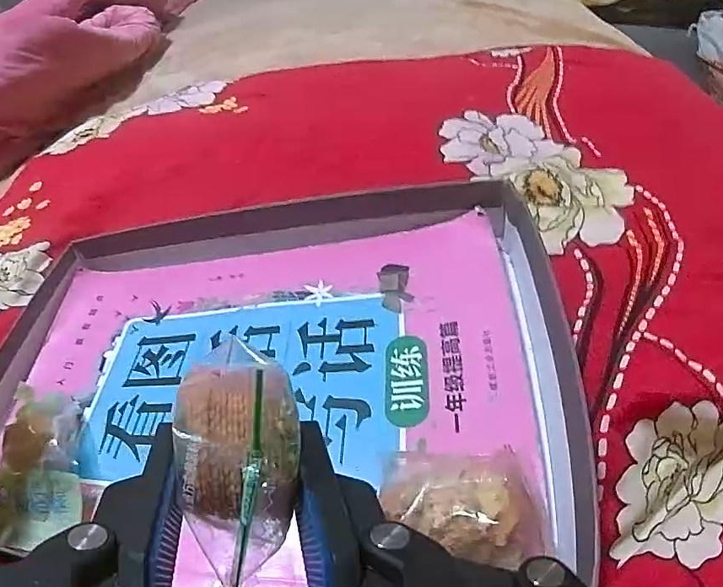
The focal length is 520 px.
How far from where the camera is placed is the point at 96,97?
782 millimetres

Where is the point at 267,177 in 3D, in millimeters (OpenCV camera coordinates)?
(-74, -94, 407)

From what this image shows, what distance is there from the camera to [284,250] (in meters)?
0.322

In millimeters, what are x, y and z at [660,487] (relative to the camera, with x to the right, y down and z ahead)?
(131, 77, 181)

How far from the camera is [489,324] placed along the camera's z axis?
24.8 cm

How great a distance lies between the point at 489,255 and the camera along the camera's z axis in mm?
276

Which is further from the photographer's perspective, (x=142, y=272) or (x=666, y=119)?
(x=666, y=119)

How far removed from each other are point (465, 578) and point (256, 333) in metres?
0.212

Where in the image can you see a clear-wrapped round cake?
(234, 440)

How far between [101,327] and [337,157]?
0.228m

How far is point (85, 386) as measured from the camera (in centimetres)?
26.4

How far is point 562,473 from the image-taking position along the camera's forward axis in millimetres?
179

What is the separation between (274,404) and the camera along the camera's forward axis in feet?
0.334

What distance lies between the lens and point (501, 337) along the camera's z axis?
0.788ft

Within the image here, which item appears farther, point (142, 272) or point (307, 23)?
point (307, 23)

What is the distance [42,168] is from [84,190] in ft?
0.442

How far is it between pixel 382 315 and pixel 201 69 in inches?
26.43

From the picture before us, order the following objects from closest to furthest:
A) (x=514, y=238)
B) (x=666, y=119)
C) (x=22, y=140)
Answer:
(x=514, y=238)
(x=666, y=119)
(x=22, y=140)
